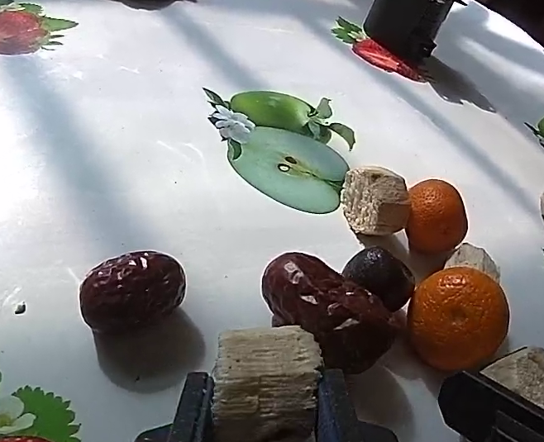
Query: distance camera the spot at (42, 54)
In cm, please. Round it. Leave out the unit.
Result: 23
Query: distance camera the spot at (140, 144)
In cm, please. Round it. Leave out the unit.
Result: 20
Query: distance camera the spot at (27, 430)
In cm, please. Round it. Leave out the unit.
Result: 11
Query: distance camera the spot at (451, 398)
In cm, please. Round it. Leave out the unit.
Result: 13
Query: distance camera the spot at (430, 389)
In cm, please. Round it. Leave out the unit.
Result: 16
